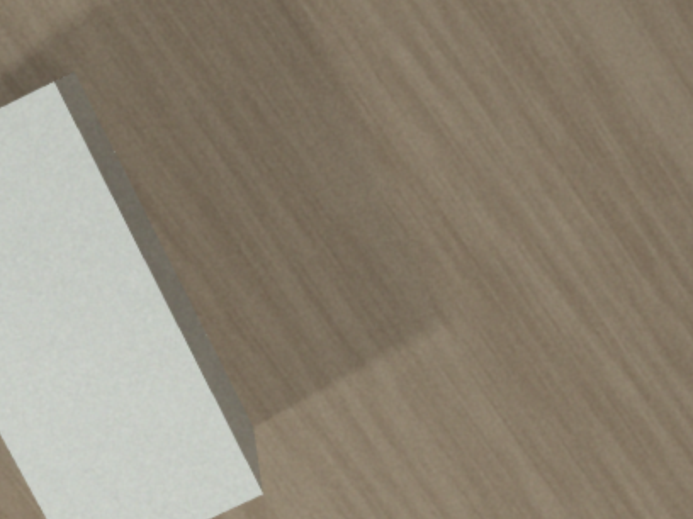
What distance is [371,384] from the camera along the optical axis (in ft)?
0.787

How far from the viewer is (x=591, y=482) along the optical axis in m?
0.250

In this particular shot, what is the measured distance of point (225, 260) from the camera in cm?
23.1

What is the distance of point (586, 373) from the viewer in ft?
0.804

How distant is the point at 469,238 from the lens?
0.775ft

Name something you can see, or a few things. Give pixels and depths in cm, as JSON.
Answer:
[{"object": "block", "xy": [72, 324], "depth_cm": 19.6}]

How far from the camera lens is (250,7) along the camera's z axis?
8.73 inches

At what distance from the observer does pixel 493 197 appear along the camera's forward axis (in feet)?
0.771

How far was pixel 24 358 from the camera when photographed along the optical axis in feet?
0.644
